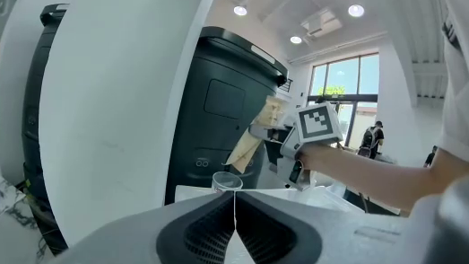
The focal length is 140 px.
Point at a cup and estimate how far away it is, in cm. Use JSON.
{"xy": [226, 184], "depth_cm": 35.2}
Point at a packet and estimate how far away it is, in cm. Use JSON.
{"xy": [242, 153], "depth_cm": 33.9}
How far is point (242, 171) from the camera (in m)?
0.351
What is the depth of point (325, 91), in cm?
517.7
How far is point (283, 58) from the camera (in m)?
5.918
